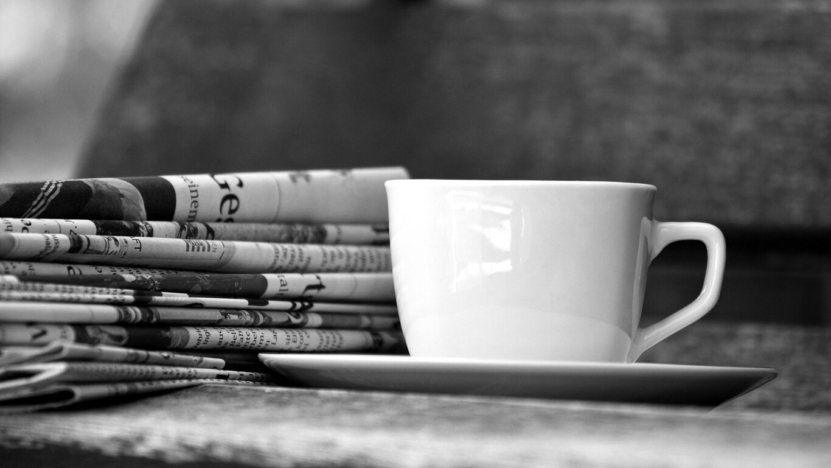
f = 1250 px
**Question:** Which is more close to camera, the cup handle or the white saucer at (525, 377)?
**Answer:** Closer: the white saucer

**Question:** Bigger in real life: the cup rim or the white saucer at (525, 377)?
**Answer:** Looks like the white saucer.

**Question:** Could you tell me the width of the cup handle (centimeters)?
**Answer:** I'd say 2.5 centimetres.

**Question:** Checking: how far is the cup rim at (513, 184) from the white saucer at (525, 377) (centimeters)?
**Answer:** That's roughly 7.6 centimetres.

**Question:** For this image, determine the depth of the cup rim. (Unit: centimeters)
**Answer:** That's 37.7 centimetres.

